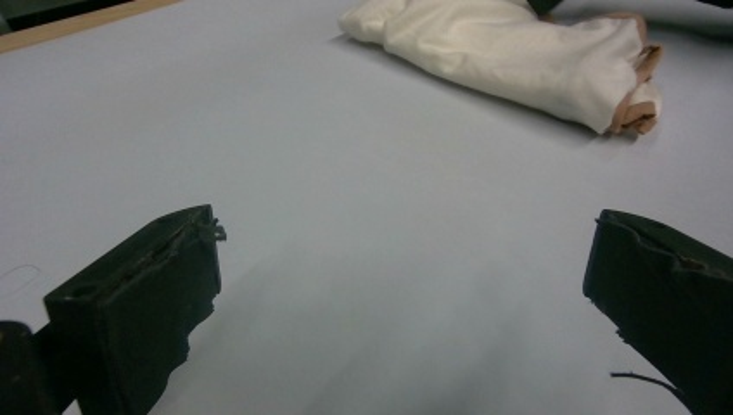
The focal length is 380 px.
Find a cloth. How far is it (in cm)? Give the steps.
Pixel: (519, 59)
Endpoints: (381, 45), (651, 77)
Size in pixels = sqrt((651 - 381)^2 + (77 - 45)^2) = 272 px
Actual size: about 18.0 cm
Distance = focal length * actual size / size in pixels = 380 * 18.0 / 272 = 25.1 cm
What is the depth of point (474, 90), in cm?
25.9
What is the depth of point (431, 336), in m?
0.142
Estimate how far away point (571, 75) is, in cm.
22.4
